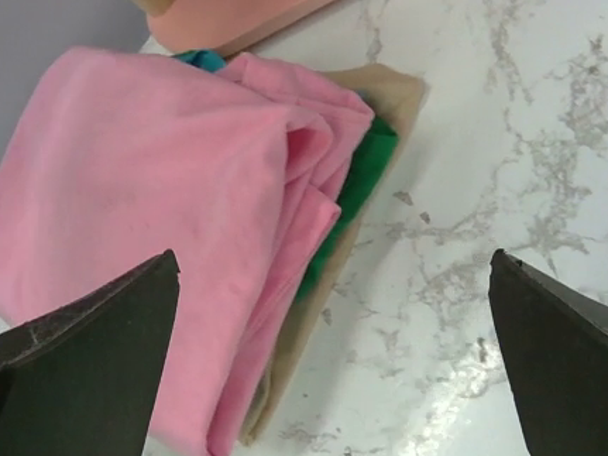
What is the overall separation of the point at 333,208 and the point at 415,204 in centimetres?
6.8

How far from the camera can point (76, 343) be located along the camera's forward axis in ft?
0.316

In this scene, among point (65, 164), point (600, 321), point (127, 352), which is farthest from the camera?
point (65, 164)

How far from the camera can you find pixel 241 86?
0.319 metres

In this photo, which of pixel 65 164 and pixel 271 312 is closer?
pixel 271 312

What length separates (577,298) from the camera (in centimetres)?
10.8

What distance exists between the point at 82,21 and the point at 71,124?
25.4cm

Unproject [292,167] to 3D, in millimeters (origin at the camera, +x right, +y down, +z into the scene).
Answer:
(-6, -34, 308)

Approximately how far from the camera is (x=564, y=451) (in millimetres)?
101

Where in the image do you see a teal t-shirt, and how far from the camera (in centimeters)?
(367, 171), 35.5 centimeters

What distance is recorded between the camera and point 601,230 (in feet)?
0.956

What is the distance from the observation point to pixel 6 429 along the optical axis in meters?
0.078

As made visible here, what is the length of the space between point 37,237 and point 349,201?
20.8 cm

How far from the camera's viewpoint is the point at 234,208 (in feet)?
0.958

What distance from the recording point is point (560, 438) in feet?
0.339

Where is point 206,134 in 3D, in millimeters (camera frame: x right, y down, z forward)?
(-53, -51, 301)

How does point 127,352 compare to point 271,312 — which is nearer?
point 127,352
